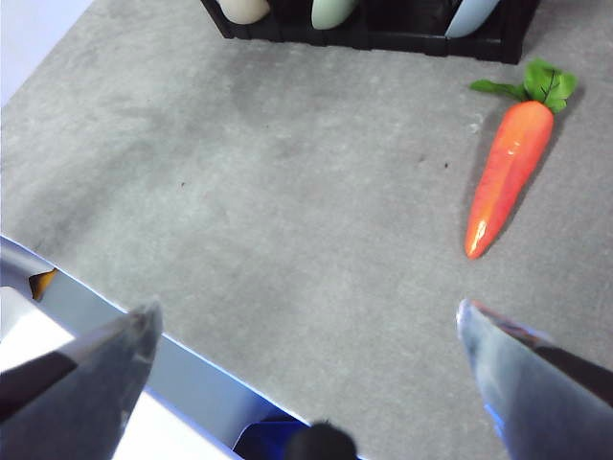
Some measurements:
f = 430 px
The distance from the fingertips to the carrot is 11.5 inches.
